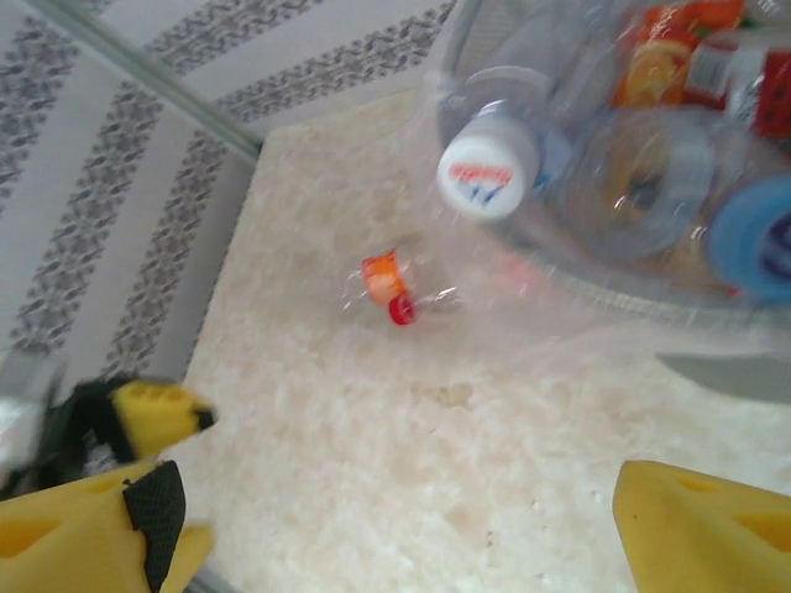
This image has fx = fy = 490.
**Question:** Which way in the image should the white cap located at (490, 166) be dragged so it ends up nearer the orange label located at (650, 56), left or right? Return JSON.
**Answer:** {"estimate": "right"}

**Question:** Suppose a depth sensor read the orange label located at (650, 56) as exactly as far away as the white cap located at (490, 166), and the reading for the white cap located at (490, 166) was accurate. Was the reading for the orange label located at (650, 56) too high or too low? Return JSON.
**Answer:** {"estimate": "too low"}

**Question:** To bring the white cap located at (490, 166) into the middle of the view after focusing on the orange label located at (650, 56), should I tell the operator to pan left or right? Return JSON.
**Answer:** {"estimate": "left"}

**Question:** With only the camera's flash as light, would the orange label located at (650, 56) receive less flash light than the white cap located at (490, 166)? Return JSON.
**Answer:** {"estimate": "yes"}

